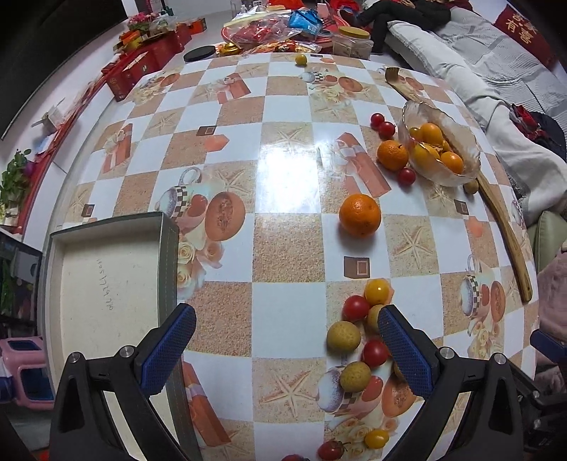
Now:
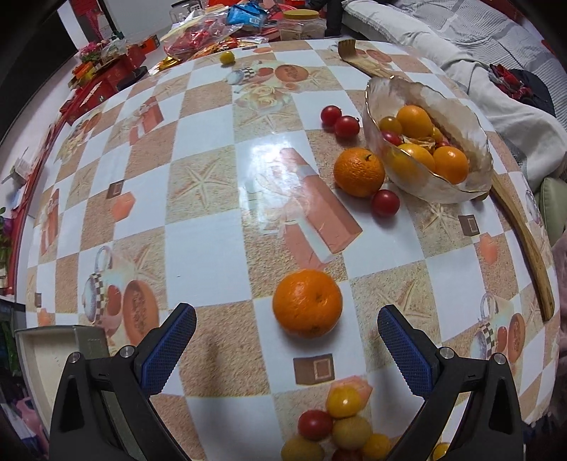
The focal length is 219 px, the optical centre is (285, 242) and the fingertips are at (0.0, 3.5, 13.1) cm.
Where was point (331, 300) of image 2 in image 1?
[376, 211]
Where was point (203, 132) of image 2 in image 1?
[287, 109]
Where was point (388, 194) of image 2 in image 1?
[409, 171]
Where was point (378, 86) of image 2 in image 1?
[411, 107]
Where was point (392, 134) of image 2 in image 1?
[416, 139]
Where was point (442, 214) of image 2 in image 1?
[442, 194]
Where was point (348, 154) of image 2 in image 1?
[387, 143]
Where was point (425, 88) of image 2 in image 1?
[442, 114]
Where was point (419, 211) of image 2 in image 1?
[428, 189]
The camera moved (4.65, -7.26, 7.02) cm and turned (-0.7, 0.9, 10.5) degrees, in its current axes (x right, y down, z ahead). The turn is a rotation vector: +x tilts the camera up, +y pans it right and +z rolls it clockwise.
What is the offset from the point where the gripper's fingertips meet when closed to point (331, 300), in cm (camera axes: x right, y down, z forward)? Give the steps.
In image 1: (376, 211)
Lens distortion: too large to triangulate
Depth by eye: about 10.8 cm
Right of the camera: about 2.4 cm
Down from the camera: about 3.0 cm
From the fingertips = (right, down, depth) - fingertips = (2.4, 3.0, 10.8) - (0.0, 3.5, 13.1) = (2.4, -0.5, -2.3) cm
Between the fingers? maybe
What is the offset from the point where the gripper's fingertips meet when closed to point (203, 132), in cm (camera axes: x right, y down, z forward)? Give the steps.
In image 1: (287, 109)
Lens distortion: too large to triangulate
Depth by eye: about 18.5 cm
Right of the camera: about -8.1 cm
Down from the camera: about -10.8 cm
From the fingertips = (right, down, depth) - fingertips = (-8.1, -10.8, 18.5) - (0.0, 3.5, 13.1) = (-8.1, -14.3, 5.4) cm
Between the fingers? no
